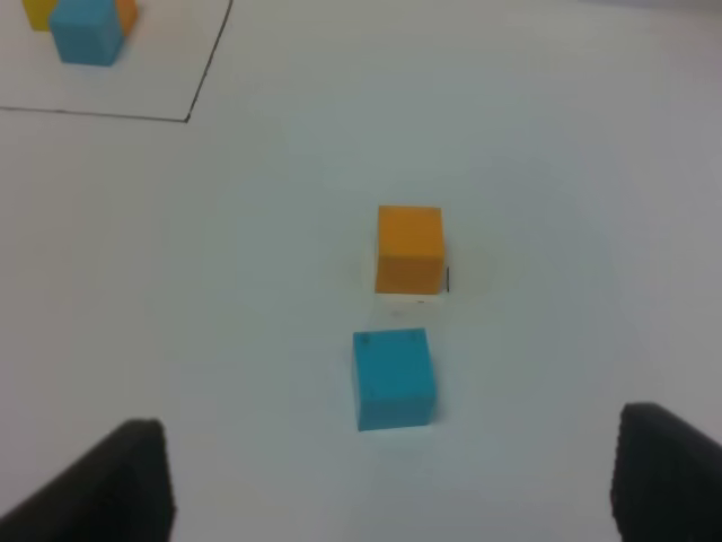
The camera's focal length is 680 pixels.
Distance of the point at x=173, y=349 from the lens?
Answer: 40.7 centimetres
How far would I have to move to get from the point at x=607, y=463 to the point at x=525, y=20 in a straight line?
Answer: 43.9 centimetres
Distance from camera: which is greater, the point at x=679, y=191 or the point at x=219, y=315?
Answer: the point at x=679, y=191
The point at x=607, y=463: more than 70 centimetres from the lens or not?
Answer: no
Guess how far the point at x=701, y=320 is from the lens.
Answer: 42.8 centimetres
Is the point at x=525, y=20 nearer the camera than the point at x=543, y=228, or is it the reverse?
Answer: the point at x=543, y=228
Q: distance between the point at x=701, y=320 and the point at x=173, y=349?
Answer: 32.5 centimetres
